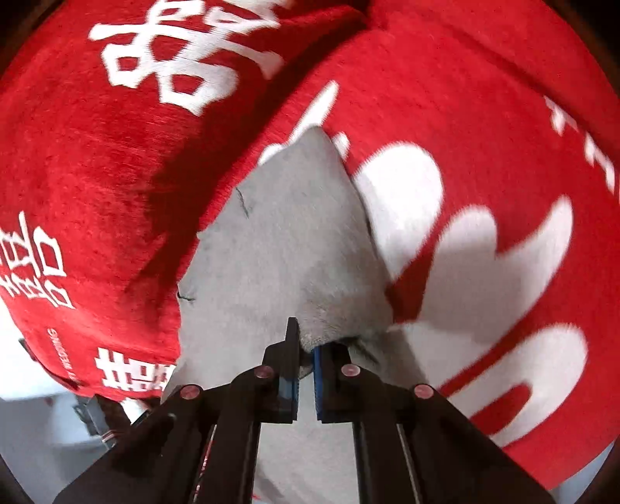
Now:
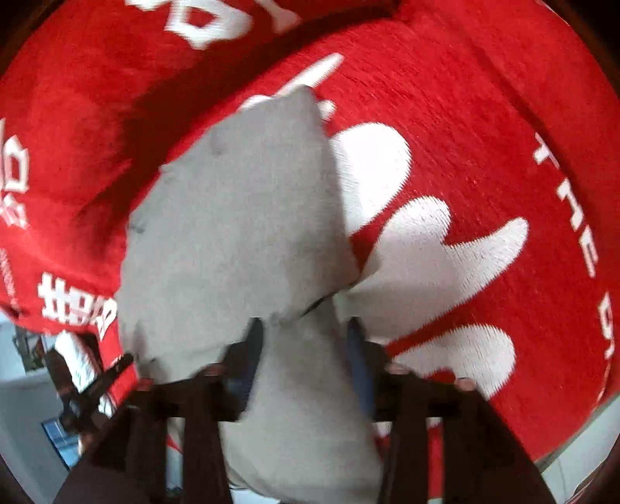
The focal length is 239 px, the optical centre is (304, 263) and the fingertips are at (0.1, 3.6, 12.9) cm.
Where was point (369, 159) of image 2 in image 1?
[400, 184]
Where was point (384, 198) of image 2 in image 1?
[426, 221]
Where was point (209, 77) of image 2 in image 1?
[217, 140]
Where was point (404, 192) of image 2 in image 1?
[444, 209]
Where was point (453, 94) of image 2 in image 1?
[457, 87]
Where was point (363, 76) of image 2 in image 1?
[366, 97]
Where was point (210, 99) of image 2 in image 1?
[227, 160]
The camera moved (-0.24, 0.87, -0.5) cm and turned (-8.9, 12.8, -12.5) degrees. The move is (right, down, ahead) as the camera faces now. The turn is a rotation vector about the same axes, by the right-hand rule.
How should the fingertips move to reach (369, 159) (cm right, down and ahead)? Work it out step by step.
Same point in image 1: (400, 184)
Lens distortion: too large to triangulate
Estimated depth ~ 13.5 cm
Right of the camera ~ 4.1 cm
Down from the camera ~ -6.5 cm
Offset = (right, down, depth) - fingertips = (4.1, -6.5, 13.5) - (0.1, 3.6, 12.9) = (4.0, -10.1, 0.6) cm
Between the fingers? no
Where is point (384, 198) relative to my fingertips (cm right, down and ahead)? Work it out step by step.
Same point in image 1: (426, 221)
Lens distortion: too large to triangulate
Estimated depth ~ 13.0 cm
Right of the camera ~ 4.7 cm
Down from the camera ~ -3.8 cm
Offset = (right, down, depth) - fingertips = (4.7, -3.8, 13.0) - (0.1, 3.6, 12.9) = (4.6, -7.4, 0.1) cm
Between the fingers? no
